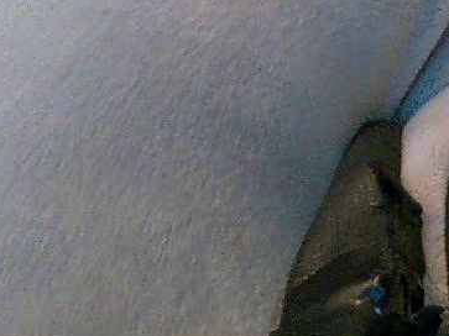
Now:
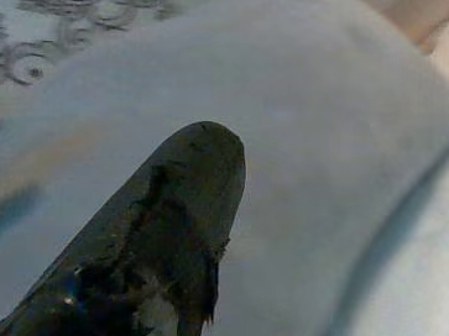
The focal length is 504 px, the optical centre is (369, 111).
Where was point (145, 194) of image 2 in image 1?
on the gripper
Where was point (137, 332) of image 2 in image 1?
on the gripper
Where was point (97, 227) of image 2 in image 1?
on the gripper
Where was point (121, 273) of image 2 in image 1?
on the gripper
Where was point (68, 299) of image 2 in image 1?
on the gripper
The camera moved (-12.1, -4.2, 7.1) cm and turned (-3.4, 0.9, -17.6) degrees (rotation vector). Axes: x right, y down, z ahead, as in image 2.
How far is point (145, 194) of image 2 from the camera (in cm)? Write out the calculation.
In image 1: it moves with the camera, so can't triangulate
Depth by eye: about 7.2 cm
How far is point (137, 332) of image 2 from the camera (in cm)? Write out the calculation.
In image 1: it moves with the camera, so can't triangulate
Depth by eye: about 6.1 cm
